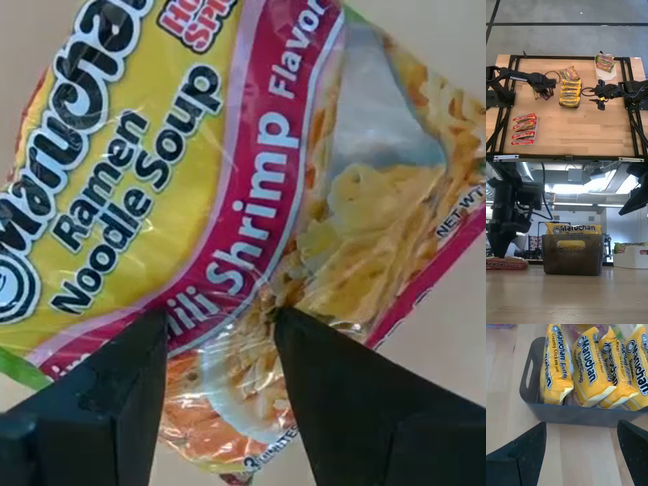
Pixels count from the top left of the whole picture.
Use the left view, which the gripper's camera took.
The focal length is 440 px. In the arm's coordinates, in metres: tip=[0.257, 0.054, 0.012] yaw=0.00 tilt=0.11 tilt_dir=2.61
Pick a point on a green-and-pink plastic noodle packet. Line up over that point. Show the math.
Green-and-pink plastic noodle packet: pixel (246, 229)
Where the gripper would land: (222, 323)
Offset right in the picture ≈ 0.005 m
Offset up in the picture ≈ 0.025 m
Picture right, in the arm's axes = (cos(yaw), sin(yaw)) = (cos(0.00), sin(0.00)) = (1.000, 0.000)
Picture up, in the arm's axes = (-sin(yaw), cos(yaw)) = (0.000, 1.000)
Move = offset right · picture right + offset up · picture up = 0.005 · (1.000, 0.000) + 0.025 · (0.000, 1.000) = (0.005, 0.025) m
New position = tip + move = (0.257, 0.054) + (0.005, 0.025) = (0.262, 0.079) m
Length of the move = √(0.005² + 0.025²) = 0.025 m
Lined up already (within 0.02 m)? 0.025 ≥ 0.02, so no
